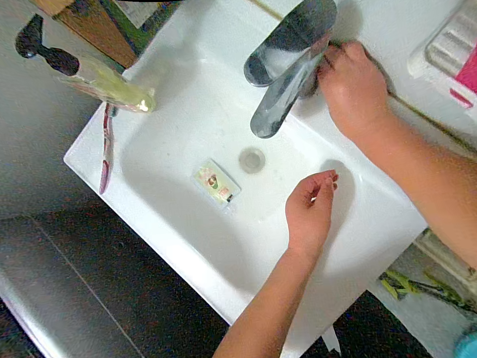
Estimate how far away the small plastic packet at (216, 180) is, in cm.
51.4
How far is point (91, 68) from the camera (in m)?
0.311
